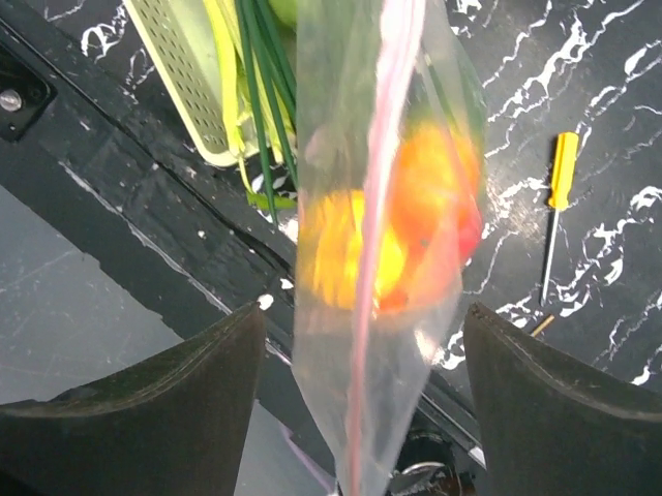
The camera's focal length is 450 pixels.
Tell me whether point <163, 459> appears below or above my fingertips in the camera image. Below.
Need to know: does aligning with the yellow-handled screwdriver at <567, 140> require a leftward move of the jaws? No.
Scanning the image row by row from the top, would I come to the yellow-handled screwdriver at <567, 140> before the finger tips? Yes.
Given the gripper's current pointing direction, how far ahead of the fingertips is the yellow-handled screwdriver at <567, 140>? 250 millimeters forward.
